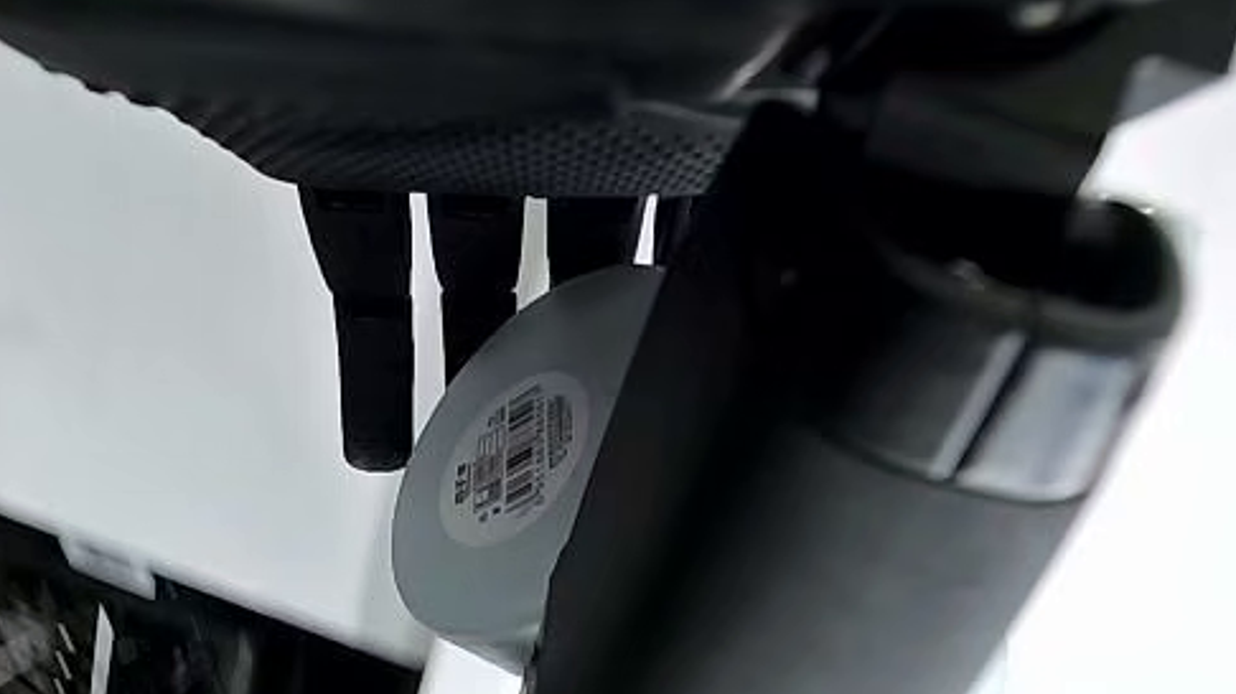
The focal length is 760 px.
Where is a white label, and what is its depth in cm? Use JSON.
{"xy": [515, 458], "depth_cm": 10.9}
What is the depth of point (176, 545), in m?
0.40
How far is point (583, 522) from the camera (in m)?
0.07
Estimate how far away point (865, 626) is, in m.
0.05
